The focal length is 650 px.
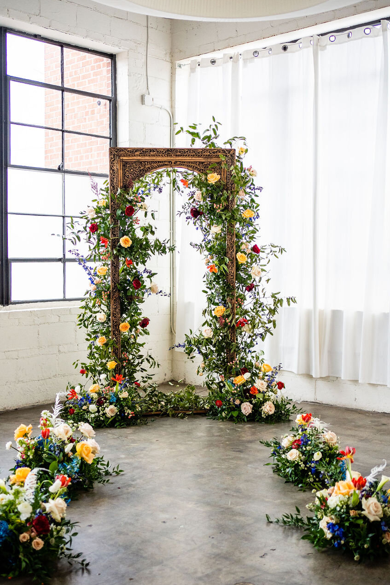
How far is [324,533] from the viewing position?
9.93ft

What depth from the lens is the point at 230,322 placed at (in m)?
5.69

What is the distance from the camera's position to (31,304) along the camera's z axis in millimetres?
6145

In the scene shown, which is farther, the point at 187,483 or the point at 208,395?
the point at 208,395

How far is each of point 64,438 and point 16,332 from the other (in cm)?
250

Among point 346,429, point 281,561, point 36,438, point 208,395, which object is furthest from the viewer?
point 208,395

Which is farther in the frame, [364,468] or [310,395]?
[310,395]

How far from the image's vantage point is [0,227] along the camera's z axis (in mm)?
5883

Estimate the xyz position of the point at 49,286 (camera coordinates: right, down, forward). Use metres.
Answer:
(-1.43, -0.05, 6.34)

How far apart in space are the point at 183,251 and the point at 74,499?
3851 millimetres

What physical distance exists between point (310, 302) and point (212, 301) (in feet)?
3.51

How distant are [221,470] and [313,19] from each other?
429cm

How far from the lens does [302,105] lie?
20.8 feet

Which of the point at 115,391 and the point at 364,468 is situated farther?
the point at 115,391

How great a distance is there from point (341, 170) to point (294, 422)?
236cm

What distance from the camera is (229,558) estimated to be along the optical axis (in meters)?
2.95

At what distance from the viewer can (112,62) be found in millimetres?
6951

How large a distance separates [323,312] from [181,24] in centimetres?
363

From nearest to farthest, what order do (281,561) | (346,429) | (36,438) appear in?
(281,561), (36,438), (346,429)

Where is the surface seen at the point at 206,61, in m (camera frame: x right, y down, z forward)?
(0.12, -2.49, 7.04)

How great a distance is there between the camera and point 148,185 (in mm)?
5773

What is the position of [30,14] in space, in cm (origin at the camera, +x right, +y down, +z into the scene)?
(-150, -252, 589)

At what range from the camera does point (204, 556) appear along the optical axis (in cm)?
298
